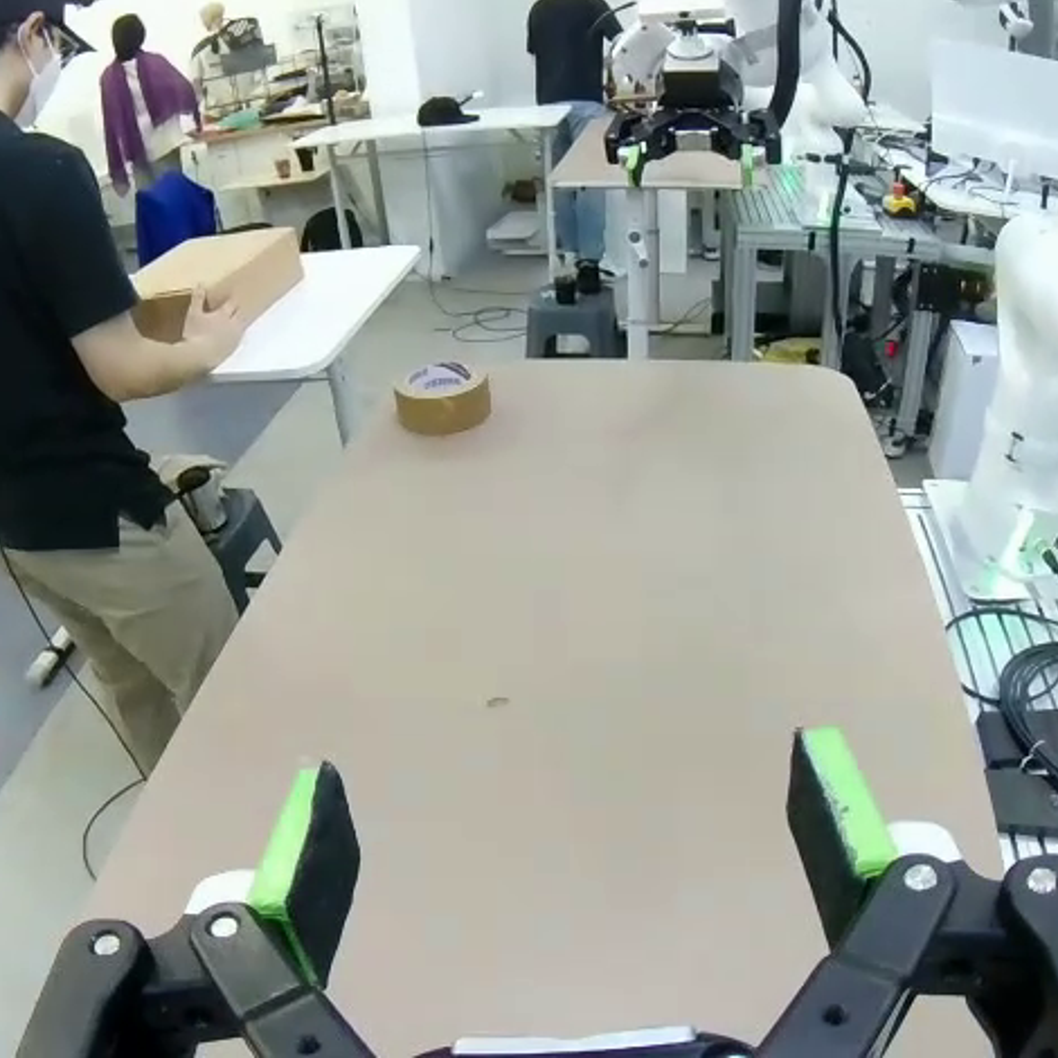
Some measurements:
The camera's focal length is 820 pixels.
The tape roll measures 10.9 centimeters across.
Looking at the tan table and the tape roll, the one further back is the tape roll.
